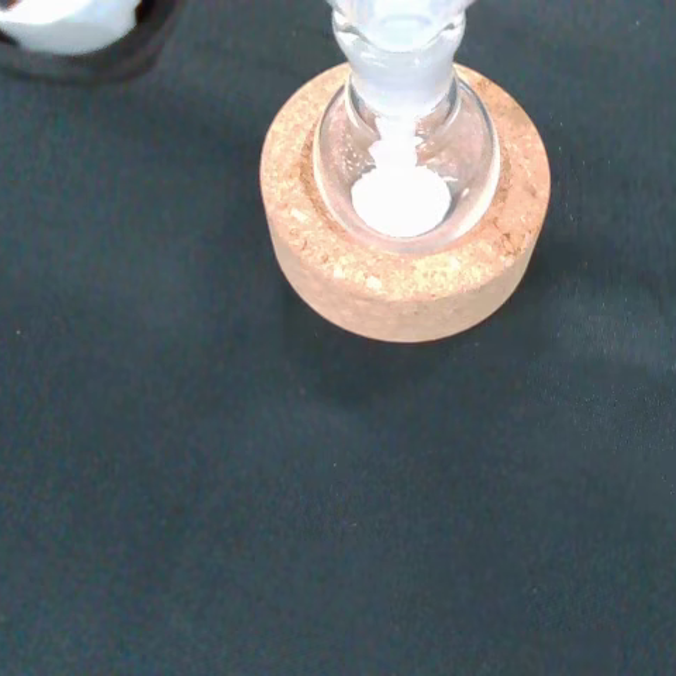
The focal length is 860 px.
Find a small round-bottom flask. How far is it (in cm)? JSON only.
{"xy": [404, 144], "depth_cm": 21.0}
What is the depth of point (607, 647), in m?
0.22
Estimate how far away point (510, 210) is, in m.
0.23
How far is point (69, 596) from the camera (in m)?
0.21
